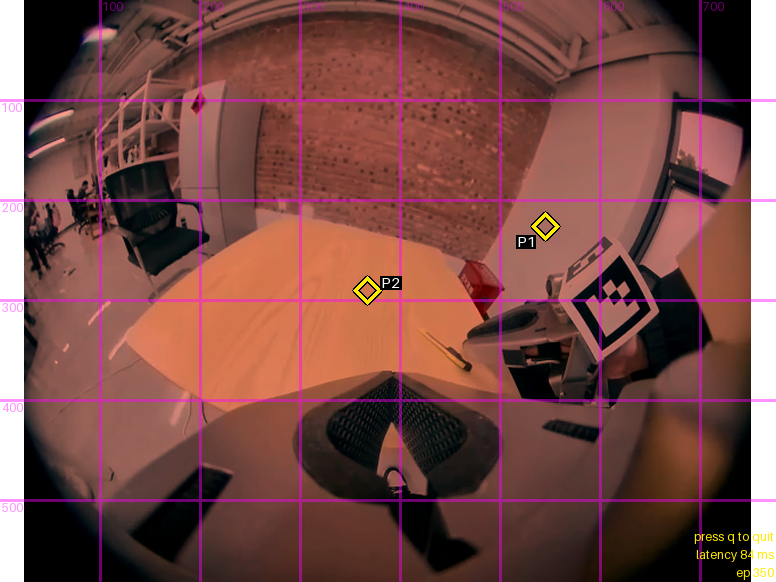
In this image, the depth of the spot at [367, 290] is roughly 30.8 centimetres.
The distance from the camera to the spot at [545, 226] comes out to 103.1 centimetres.
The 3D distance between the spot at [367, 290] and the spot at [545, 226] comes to 153.7 centimetres.
